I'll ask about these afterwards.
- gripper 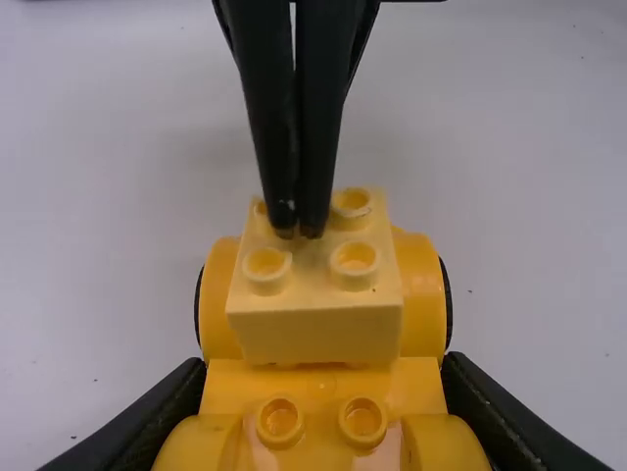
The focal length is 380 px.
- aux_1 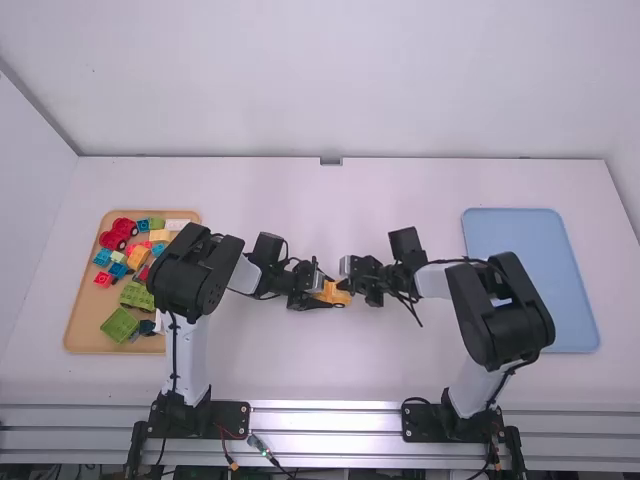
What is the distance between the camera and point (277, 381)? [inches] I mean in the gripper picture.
3.2 inches
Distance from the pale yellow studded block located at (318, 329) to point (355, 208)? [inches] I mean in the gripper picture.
1.1 inches
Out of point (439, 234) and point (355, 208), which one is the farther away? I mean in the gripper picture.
point (439, 234)
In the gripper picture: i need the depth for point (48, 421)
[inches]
3.9 inches
